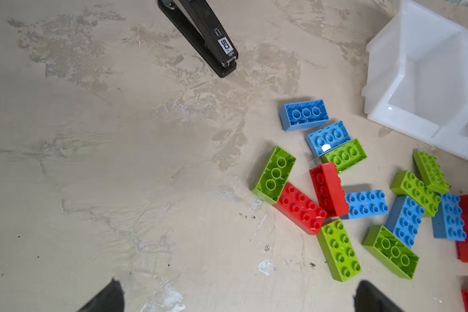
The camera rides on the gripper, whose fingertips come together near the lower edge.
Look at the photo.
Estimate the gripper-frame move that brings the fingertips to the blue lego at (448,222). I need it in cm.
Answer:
In gripper coordinates, the offset from the fingertips to the blue lego at (448,222) is 30.5cm to the right, 14.5cm down and 19.9cm forward.
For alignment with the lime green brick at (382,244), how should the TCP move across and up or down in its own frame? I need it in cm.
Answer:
It's 19.5cm to the right and 15.3cm down in the gripper's frame.
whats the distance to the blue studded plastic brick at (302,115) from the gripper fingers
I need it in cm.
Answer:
27.4cm, roughly.
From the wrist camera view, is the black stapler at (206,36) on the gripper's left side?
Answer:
Yep.
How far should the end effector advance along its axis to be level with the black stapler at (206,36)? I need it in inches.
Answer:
11.3in in the pointing direction.
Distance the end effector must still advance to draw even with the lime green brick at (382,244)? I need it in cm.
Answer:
Around 16.9cm forward.
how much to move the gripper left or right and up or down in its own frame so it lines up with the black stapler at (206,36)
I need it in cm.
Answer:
Aligning the claw with the black stapler at (206,36) in gripper coordinates takes 3.9cm to the left and 7.9cm up.
